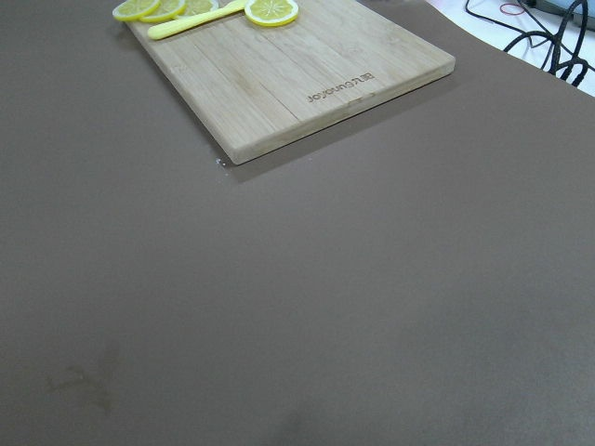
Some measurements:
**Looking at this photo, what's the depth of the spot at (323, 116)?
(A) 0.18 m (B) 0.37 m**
B

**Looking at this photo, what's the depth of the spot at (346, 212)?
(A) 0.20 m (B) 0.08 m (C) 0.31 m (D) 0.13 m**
C

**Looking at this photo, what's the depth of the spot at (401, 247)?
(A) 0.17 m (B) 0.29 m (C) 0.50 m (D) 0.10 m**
B

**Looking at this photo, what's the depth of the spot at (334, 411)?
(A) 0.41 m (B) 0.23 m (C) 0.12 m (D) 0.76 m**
B

